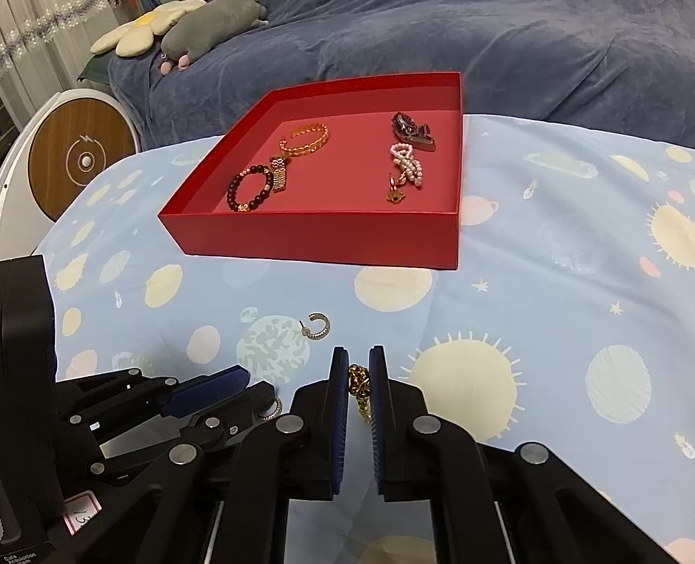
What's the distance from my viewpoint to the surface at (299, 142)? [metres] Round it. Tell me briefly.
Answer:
From the lens, the surface at (299, 142) is about 0.38 m away.
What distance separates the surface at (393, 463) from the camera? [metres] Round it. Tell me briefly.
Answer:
From the lens, the surface at (393, 463) is about 0.07 m away.
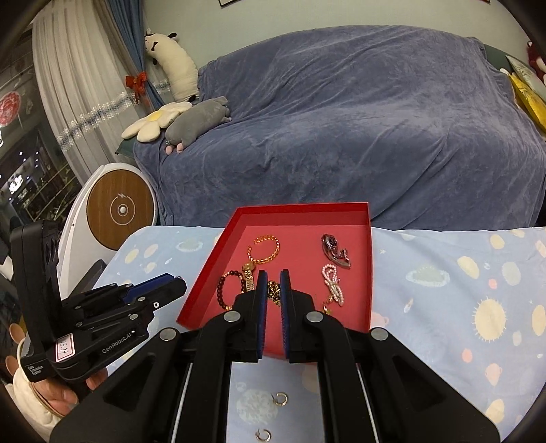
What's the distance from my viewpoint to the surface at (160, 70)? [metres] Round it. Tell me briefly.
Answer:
From the lens, the surface at (160, 70) is about 1.34 m away.
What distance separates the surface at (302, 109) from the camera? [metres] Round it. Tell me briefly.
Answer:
From the lens, the surface at (302, 109) is about 0.94 m away.
